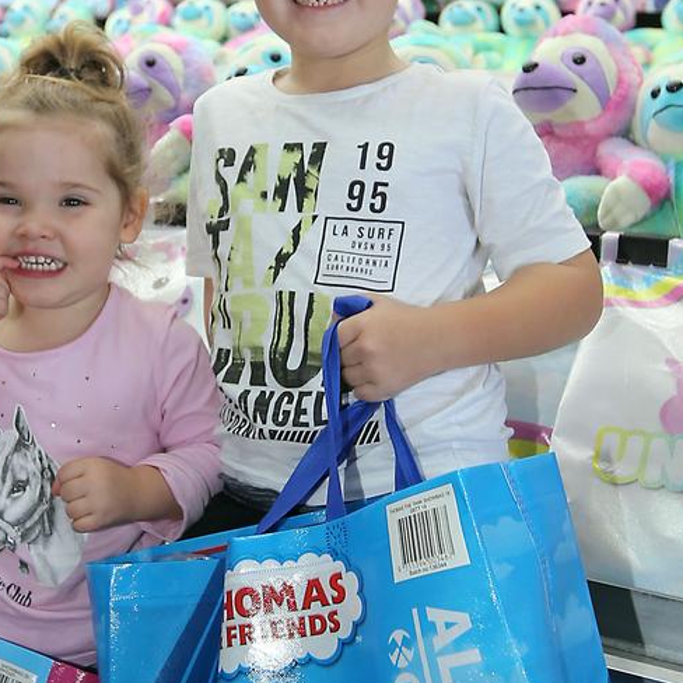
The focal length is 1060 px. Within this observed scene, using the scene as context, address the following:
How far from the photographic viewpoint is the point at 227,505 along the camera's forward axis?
0.96 metres

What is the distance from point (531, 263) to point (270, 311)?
22 cm

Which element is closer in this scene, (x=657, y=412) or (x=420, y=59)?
(x=657, y=412)

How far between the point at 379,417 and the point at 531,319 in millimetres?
147

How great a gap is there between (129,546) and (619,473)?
23.5 inches

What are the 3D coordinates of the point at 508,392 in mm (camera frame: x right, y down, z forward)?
(226, 69, 1430)

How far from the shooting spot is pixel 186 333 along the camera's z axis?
1028 millimetres

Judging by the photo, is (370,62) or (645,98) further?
(645,98)

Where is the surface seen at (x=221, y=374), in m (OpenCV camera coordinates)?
(-0.11, 0.03, 0.94)

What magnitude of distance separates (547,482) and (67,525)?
468 millimetres

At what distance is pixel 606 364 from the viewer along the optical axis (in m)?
1.31

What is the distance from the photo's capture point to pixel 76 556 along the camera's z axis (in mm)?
955

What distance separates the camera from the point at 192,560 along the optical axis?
0.77 meters

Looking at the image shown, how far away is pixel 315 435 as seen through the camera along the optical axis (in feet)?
2.90

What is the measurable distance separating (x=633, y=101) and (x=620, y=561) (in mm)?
873

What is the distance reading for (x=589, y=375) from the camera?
4.31ft

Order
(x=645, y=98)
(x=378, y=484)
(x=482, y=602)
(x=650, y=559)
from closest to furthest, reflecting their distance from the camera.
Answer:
(x=482, y=602), (x=378, y=484), (x=650, y=559), (x=645, y=98)

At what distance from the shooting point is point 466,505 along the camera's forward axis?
0.65 metres

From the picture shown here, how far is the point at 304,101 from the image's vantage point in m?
0.92

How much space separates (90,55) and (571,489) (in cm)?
74

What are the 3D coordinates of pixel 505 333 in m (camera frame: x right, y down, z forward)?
(0.13, -0.01, 0.82)

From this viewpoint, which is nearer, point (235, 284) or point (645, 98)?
point (235, 284)

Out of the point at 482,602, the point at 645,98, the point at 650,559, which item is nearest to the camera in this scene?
the point at 482,602
